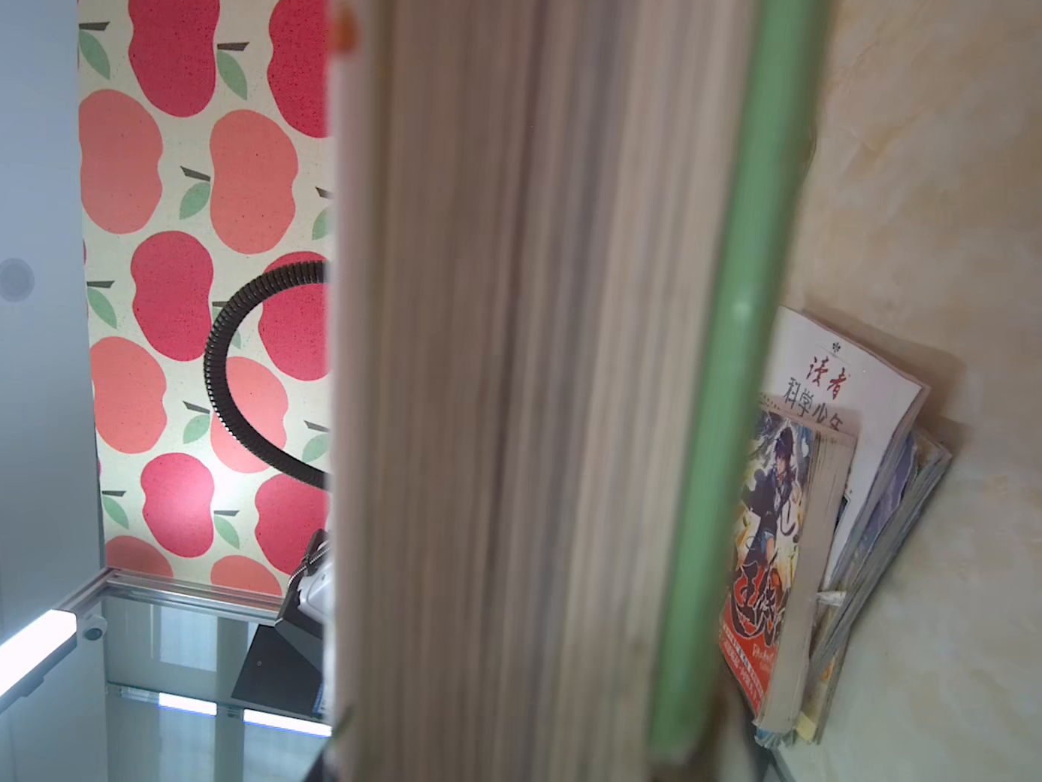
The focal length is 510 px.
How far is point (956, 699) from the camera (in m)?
0.27
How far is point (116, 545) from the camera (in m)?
0.94
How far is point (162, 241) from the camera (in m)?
0.78
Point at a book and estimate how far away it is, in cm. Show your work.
Pixel: (796, 470)
Endpoints: (749, 703), (808, 419)
Size in the image = sqrt((808 - 749)^2 + (703 - 419)^2) = 290 px
True size: about 20.9 cm
Distance = focal length * true size / size in the image = 510 * 20.9 / 290 = 36.8 cm
